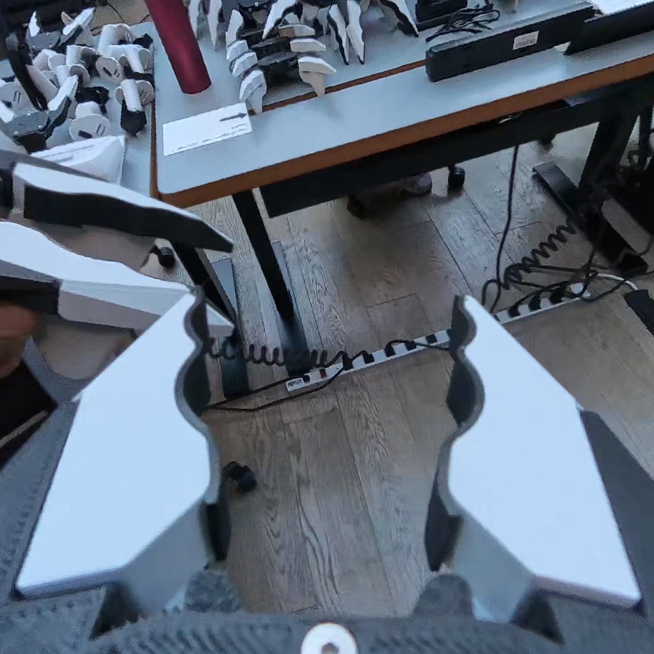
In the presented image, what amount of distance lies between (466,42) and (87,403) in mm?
840

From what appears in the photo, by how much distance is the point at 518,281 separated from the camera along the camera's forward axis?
1.412 meters

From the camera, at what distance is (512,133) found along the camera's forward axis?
827 millimetres

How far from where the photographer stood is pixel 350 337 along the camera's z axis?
1425mm

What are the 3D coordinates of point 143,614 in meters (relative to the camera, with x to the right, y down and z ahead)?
(-0.026, 0.040, 0.065)

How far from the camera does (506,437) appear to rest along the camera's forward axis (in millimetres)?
81

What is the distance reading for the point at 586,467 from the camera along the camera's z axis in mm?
76

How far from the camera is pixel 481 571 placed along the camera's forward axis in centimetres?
6.8

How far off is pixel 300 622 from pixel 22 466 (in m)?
0.054

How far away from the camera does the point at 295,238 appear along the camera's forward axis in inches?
68.03

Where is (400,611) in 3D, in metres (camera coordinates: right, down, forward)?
(0.158, 0.612, 0.983)

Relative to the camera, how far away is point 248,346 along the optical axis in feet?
4.759

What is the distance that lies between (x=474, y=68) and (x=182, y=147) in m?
0.504

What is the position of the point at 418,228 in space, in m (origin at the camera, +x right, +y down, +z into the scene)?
(0.324, -0.349, 1.654)

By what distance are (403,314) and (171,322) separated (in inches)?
53.55

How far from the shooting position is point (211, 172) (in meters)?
0.729
